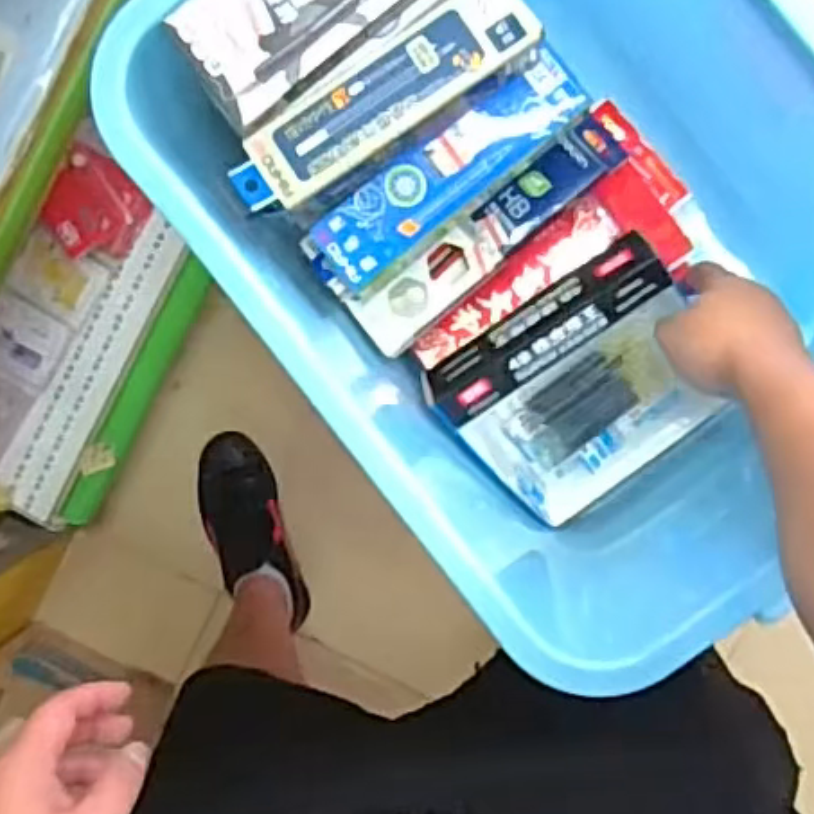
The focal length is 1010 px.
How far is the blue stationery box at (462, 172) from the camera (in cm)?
60.0
